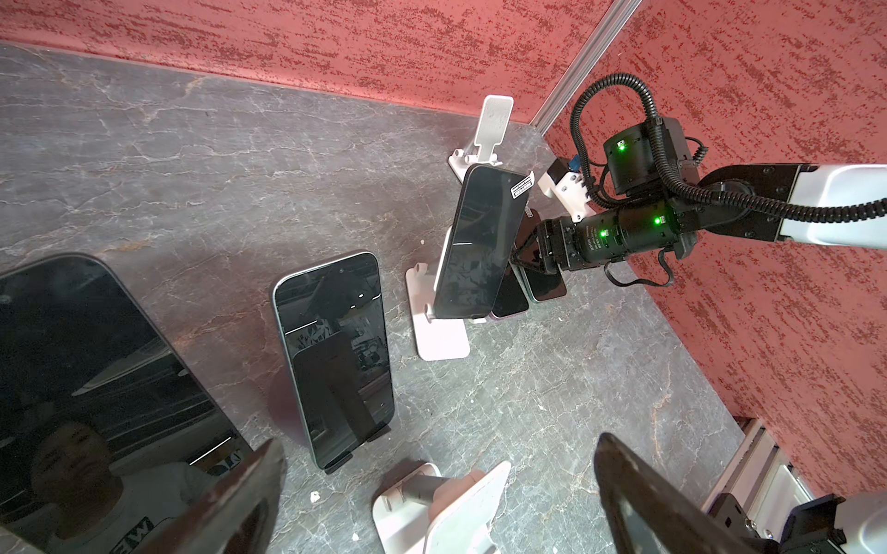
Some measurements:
In the wrist view, the vertical jog that puts the tool tip in line with the empty white stand at (441, 508) is 10 cm down.
Along the gripper's pointing direction, the white phone stand at (439, 336) lies ahead of the fingertips by 23 cm.
The side offset from the fingertips to the large dark phone at (96, 383) works out to 14 cm left.
Looking down the gripper's axis, the fingertips are behind the empty white stand at (441, 508) by 4 cm.
